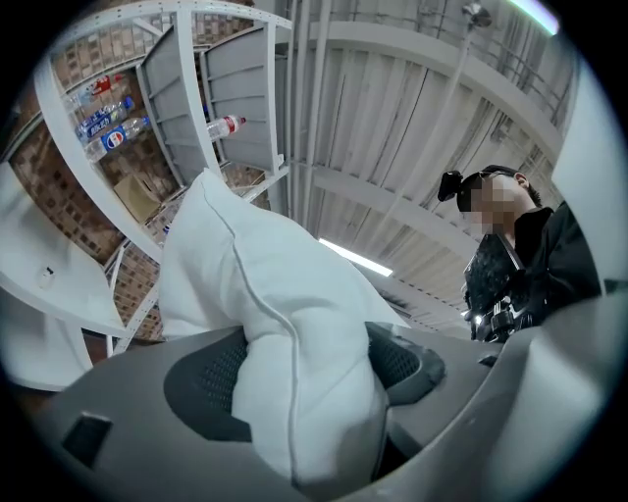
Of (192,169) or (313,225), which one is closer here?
(192,169)

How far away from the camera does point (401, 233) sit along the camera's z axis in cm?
212.2

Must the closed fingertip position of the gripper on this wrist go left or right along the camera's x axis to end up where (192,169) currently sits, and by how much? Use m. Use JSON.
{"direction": "left", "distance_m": 0.674}

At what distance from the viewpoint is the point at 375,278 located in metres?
2.977

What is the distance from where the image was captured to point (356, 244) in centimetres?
282.5

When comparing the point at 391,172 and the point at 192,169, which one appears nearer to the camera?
the point at 192,169

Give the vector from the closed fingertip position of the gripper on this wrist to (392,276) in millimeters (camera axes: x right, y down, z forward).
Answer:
(1699, 530, 2890)

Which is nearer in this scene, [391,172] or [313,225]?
[391,172]

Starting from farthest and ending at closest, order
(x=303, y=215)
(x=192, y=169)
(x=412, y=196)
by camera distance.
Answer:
(x=303, y=215)
(x=412, y=196)
(x=192, y=169)

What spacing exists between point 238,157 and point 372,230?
7.049 feet

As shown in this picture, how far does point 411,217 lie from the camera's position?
62.50 inches

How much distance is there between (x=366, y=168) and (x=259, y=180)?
1.354m

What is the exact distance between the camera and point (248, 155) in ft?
3.062

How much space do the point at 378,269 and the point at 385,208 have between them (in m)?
0.895

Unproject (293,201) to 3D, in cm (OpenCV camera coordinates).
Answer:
(-29.3, -70.9, 211.9)

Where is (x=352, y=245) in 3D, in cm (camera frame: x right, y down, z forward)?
(77.5, -7.6, 289.6)

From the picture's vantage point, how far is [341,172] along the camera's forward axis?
186.7cm

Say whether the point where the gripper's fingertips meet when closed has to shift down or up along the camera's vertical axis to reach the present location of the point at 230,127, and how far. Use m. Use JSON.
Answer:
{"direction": "up", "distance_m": 0.690}

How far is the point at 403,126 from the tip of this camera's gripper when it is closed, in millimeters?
1899

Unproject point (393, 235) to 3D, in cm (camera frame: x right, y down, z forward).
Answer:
(129.8, -22.1, 223.1)

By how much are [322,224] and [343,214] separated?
0.566 metres

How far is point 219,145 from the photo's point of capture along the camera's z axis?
0.951 metres

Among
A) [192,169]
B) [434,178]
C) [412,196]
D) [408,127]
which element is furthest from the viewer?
[412,196]

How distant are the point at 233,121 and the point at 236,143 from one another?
37.0 centimetres

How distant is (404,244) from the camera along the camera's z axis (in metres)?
2.239

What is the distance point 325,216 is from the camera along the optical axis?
8.760 feet

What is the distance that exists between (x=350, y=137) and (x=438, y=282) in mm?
3012
